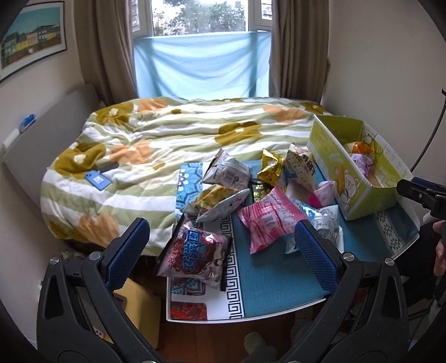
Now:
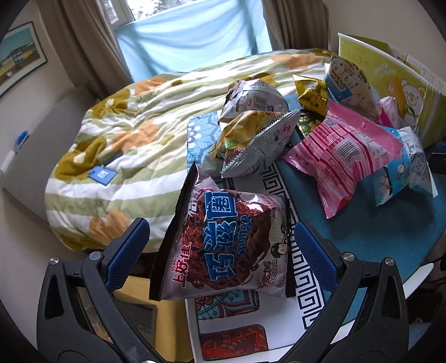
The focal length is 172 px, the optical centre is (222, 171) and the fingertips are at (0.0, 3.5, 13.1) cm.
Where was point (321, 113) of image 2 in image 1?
[272, 185]
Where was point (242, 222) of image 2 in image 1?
[201, 245]
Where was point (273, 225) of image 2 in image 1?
[217, 250]
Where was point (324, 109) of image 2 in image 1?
[275, 182]
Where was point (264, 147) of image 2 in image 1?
[222, 209]
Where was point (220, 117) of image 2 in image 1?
[203, 178]
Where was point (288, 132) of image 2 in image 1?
[240, 201]
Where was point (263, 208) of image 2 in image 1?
[213, 241]
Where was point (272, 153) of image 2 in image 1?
[226, 212]
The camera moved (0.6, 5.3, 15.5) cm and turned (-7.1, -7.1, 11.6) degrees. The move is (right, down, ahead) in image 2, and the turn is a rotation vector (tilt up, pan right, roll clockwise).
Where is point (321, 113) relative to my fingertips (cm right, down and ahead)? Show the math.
Match in image 1: (272, 185)
Lens distortion: too large to triangulate
Depth ≈ 25.3 cm
Right of the camera ≈ 17.2 cm
Down from the camera ≈ -10.1 cm
Offset = (right, down, depth) − fingertips = (17.2, -10.1, 25.3) − (0.0, 3.5, 13.1) = (17.2, -13.6, 12.2) cm
Between the fingers? no
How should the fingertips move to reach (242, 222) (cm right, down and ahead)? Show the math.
Match in image 1: (201, 245)
Lens distortion: small
Corrected for the turn = (201, 245) rotated by (7.1, 7.1, -11.6) degrees = (235, 221)
Shift in x = 235 − 242 = -7 px, too small to triangulate
Depth ≈ 12.5 cm
Right of the camera = (x − centre x) × depth / focal length = (242 − 222) × 12.5 / 172 = 1.5 cm
Down from the camera = (y − centre y) × depth / focal length = (222 − 171) × 12.5 / 172 = 3.7 cm
Offset = (right, down, depth) − fingertips = (1.5, 3.7, 12.5) − (0.0, 3.5, 13.1) = (1.5, 0.2, -0.6) cm
Between the fingers? yes
